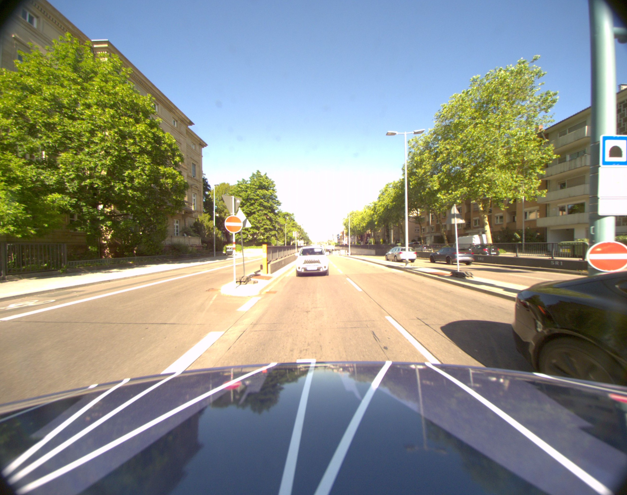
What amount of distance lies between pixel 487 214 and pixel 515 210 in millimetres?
7221

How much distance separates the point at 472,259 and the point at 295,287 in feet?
48.2

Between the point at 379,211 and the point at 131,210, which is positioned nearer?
the point at 131,210

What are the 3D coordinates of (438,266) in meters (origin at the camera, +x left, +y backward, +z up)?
(-8.80, -15.68, -1.36)

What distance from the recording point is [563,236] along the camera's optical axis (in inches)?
1031

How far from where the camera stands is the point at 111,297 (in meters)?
7.43

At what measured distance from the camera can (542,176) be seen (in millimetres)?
25717

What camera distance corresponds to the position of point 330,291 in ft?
26.7

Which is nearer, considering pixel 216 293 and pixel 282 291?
pixel 216 293

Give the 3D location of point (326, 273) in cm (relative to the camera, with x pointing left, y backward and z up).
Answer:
(-75, -1289, -150)

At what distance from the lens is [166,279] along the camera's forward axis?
1116 cm

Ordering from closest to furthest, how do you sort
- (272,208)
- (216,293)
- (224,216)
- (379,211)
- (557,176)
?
(216,293), (557,176), (272,208), (224,216), (379,211)

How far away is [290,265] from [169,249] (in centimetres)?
1106

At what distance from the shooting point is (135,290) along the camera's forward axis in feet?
28.4

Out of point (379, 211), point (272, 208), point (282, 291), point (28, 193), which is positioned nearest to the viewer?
point (282, 291)

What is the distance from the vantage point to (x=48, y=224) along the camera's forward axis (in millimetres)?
9769

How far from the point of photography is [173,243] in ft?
67.0

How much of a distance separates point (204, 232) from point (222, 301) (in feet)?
80.8

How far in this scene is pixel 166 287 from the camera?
919 centimetres

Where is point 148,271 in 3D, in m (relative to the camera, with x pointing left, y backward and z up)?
(10.02, -13.52, -1.43)

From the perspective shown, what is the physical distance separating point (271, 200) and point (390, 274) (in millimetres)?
33297

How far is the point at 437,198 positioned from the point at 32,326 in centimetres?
3240

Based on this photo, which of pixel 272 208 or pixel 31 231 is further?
pixel 272 208
